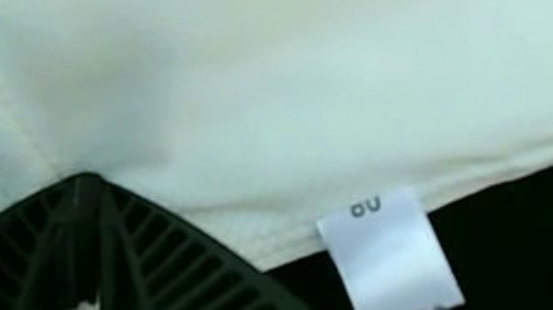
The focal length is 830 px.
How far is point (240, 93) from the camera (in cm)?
14.1
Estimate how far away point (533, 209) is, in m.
0.145
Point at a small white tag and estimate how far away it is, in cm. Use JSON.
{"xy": [382, 285], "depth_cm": 14.4}
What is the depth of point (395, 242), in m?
0.143
